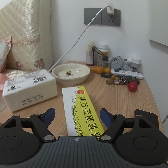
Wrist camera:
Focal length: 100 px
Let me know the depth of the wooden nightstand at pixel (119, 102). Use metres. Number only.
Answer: 0.24
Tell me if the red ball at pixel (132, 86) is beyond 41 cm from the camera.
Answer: no
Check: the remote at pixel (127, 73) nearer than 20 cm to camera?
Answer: no
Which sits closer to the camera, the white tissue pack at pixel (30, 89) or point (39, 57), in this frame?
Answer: white tissue pack at pixel (30, 89)
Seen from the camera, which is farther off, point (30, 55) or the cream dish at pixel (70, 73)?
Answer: point (30, 55)
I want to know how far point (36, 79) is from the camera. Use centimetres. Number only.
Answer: 21
